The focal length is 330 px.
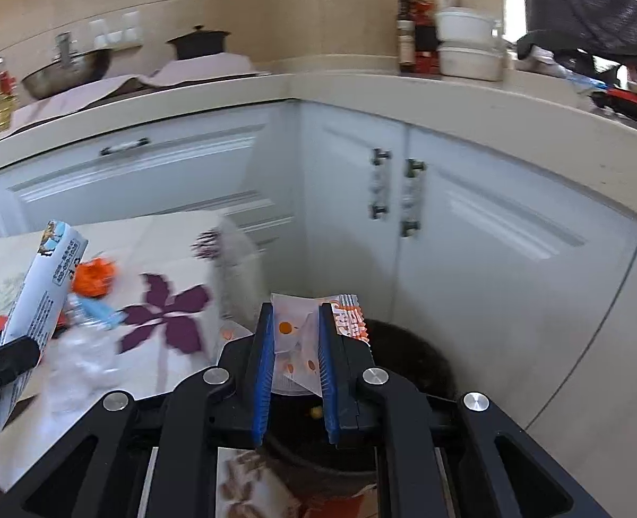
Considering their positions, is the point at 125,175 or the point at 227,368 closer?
the point at 227,368

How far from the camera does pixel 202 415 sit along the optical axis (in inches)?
2.46

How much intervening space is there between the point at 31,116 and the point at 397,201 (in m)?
0.92

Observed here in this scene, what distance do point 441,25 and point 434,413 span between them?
36.35 inches

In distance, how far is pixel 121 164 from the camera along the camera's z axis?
0.62 m

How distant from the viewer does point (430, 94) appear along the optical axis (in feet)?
1.09

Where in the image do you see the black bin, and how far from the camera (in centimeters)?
(423, 368), 46.0 centimeters

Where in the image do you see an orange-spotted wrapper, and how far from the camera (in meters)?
[296, 346], 0.127 meters

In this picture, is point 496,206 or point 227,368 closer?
point 227,368

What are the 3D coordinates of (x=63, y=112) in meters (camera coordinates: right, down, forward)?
(-0.582, -0.324, 0.523)

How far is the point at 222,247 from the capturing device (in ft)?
1.48

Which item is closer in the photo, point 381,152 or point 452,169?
point 452,169

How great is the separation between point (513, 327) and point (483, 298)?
0.190ft

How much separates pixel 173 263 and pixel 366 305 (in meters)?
0.46

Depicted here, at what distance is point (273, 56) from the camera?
3.497 ft

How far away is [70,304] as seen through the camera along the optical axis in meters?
0.24

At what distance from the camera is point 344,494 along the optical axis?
1.054 feet

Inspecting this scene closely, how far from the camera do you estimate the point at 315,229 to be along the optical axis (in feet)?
2.83

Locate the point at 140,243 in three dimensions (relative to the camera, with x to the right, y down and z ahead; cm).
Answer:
(-23.4, -1.8, 38.7)
